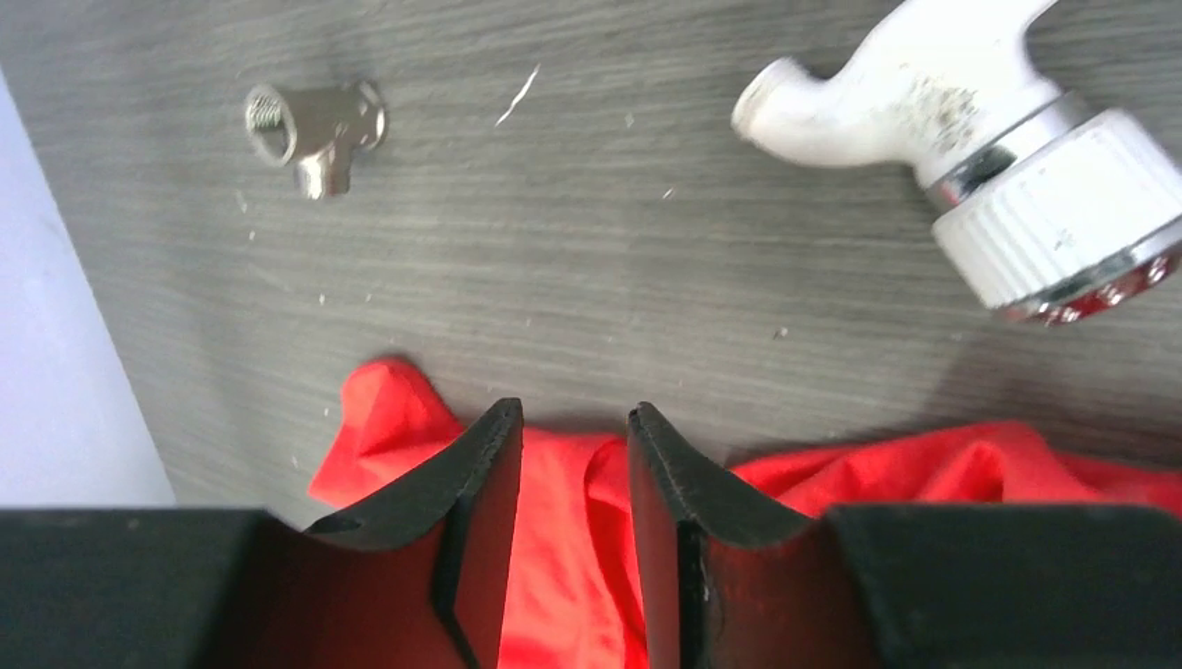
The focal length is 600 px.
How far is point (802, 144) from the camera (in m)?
0.141
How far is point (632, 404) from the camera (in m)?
0.221
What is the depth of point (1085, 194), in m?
0.105
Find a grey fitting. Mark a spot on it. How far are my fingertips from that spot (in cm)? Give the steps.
Where the fingertips would meet: at (571, 415), depth ≈ 14.9 cm
Grey fitting: at (310, 126), depth ≈ 20.6 cm
Ahead = object depth - fingertip depth = 20.6 - 14.9 = 5.7 cm
Right of the fingertips ≈ -9.1 cm
Down from the fingertips ≈ -9.2 cm
Total distance = sqrt(ahead^2 + right^2 + down^2) = sqrt(5.7^2 + (-9.1)^2 + (-9.2)^2) = 14.1 cm
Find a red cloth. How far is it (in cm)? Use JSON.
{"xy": [979, 463], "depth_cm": 13.2}
